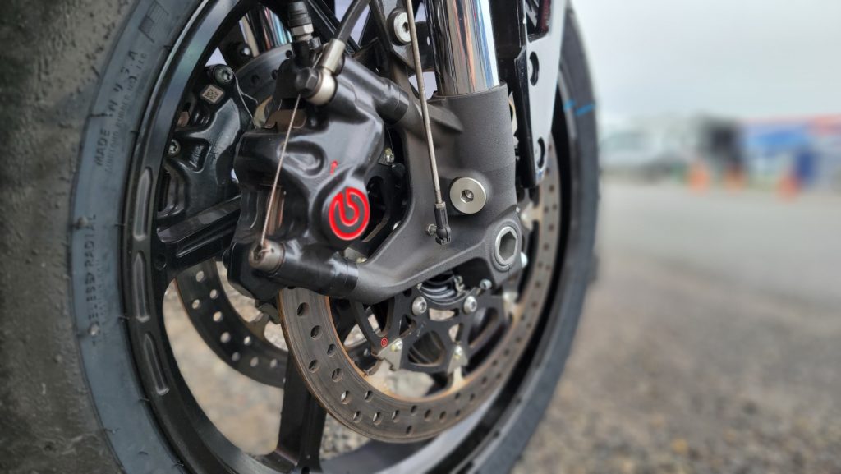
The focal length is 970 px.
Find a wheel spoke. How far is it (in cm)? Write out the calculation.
Position in the image: (199, 237)
Edges: (166, 261), (239, 207)
Size in pixels = sqrt((239 - 166)^2 + (261 - 207)^2) = 91 px
True size: about 6.4 cm
Distance = focal length * true size / size in pixels = 970 * 6.4 / 91 = 68.2 cm
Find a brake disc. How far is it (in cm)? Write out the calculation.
Position in the image: (206, 277)
Edges: (232, 365), (241, 67)
Size in pixels = sqrt((241 - 232)^2 + (365 - 67)^2) = 298 px
True size: about 23.8 cm
Distance = focal length * true size / size in pixels = 970 * 23.8 / 298 = 77.5 cm
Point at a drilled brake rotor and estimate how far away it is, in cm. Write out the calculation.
Position in the image: (460, 378)
Edges: (319, 401), (556, 260)
Size in pixels = sqrt((556 - 319)^2 + (401 - 260)^2) = 276 px
True size: about 22.3 cm
Distance = focal length * true size / size in pixels = 970 * 22.3 / 276 = 78.4 cm
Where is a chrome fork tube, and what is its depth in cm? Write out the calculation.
Position in the image: (264, 30)
Edges: (245, 16), (284, 43)
Size in pixels = sqrt((284 - 245)^2 + (43 - 16)^2) = 47 px
True size: about 3.8 cm
Distance = focal length * true size / size in pixels = 970 * 3.8 / 47 = 78.4 cm
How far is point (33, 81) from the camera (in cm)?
58.0
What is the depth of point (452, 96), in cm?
72.7
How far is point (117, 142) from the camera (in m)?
0.606
